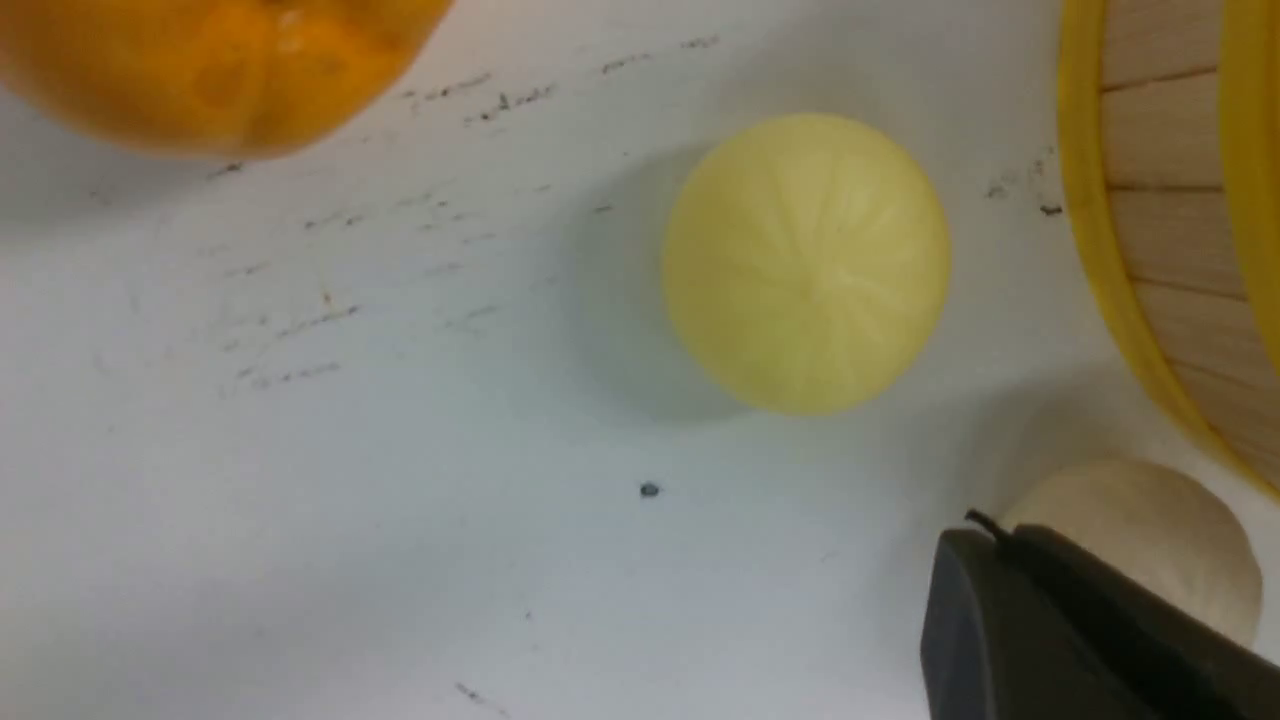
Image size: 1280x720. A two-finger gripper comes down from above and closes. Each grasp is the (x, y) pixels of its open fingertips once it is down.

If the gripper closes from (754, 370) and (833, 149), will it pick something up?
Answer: No

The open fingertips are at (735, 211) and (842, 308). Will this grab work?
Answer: No

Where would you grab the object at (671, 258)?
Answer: [[733, 439], [857, 70]]

